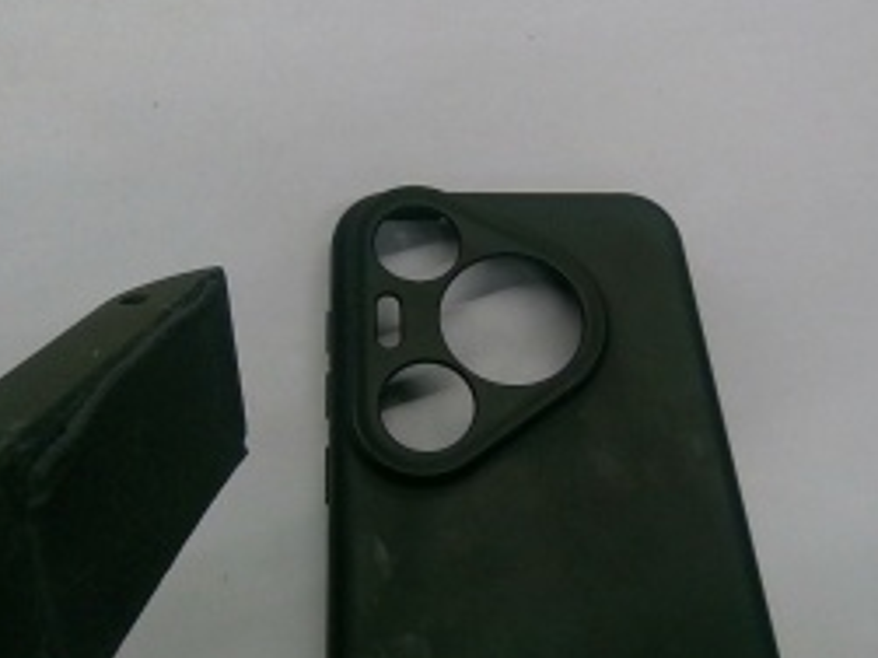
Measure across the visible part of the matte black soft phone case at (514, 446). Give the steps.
True size ≈ 7.5 cm
Edges: (334, 446), (725, 446)
Size in pixels = 725 − 334 = 391 px
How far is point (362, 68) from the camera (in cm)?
19.4
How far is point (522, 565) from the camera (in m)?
0.131
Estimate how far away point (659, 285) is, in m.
0.164
